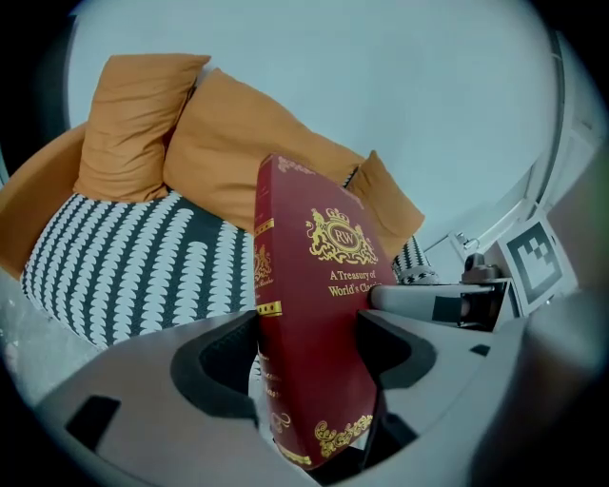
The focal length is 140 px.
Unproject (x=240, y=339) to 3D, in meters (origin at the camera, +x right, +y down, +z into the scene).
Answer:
(-0.030, 0.045, 0.055)

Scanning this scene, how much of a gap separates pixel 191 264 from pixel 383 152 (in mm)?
780

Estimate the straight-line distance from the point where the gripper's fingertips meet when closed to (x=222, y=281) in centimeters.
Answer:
26.3

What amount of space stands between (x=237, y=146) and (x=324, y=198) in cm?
27.7

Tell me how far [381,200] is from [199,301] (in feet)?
1.99

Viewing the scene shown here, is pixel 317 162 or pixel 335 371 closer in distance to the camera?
pixel 335 371

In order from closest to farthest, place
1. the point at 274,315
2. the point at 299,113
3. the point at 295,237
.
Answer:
the point at 274,315 → the point at 295,237 → the point at 299,113

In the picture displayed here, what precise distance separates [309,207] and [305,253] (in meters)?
0.04

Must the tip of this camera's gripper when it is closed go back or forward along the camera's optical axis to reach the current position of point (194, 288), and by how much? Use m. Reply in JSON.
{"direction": "forward", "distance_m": 0.133}

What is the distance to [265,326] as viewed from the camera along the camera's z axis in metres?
0.07

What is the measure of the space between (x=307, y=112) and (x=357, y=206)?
473 mm

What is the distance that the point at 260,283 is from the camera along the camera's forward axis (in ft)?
0.26

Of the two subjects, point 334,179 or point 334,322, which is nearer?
point 334,322

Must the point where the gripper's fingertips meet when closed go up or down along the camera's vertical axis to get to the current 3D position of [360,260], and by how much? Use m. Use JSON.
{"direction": "up", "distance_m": 0.037}

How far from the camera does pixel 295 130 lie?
285 mm

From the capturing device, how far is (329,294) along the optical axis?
89 millimetres

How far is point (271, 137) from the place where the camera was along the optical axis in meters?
0.27

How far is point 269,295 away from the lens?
0.236ft

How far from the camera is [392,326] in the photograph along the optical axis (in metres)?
0.05

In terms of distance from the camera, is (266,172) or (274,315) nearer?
(274,315)

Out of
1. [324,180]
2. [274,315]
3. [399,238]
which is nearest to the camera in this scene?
[274,315]

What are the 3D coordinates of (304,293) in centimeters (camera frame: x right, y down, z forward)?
(-0.1, 3.0, 8.0)

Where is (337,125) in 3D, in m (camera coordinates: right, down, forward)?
(0.114, -0.425, 0.435)

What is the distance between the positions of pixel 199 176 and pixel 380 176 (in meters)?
0.54

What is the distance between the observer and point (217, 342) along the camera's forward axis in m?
0.04

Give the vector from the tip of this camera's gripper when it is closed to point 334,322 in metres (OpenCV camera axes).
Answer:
(0.010, -0.002, -0.029)

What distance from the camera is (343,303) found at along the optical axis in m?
0.09
